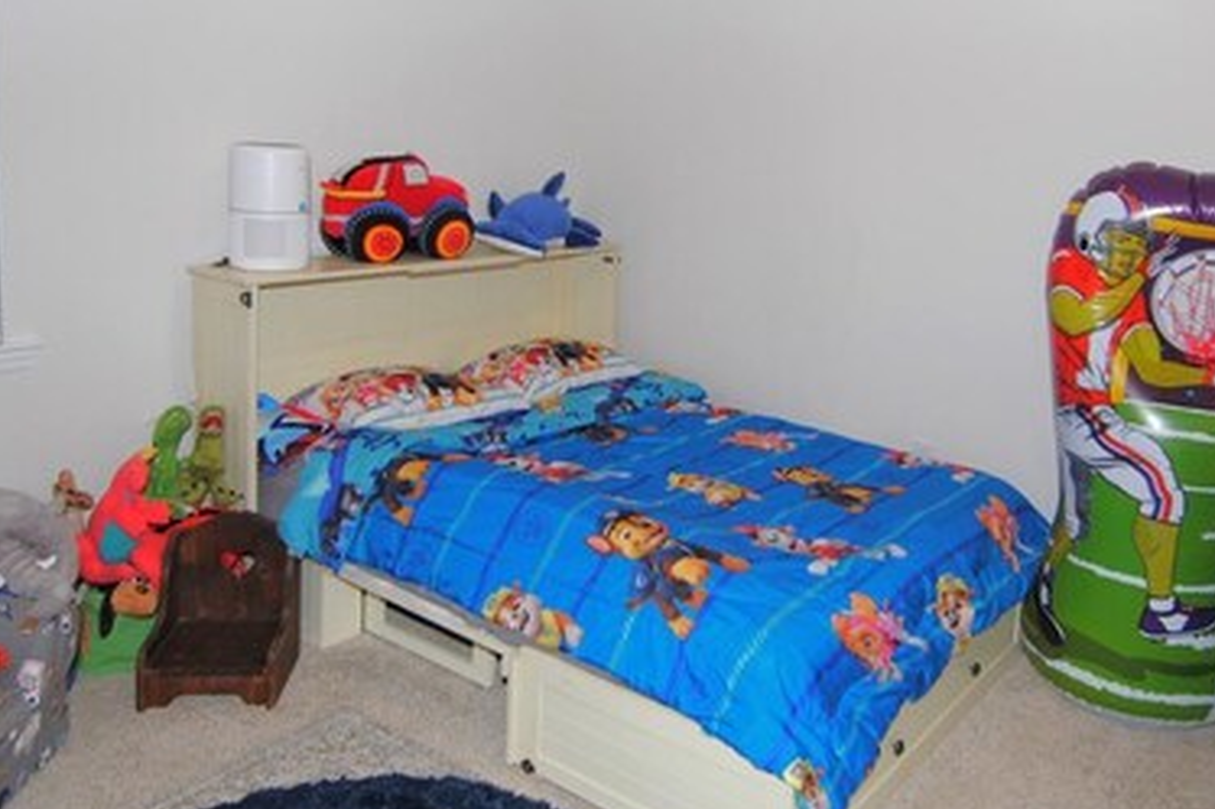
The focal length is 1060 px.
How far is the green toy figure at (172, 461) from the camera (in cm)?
285.2
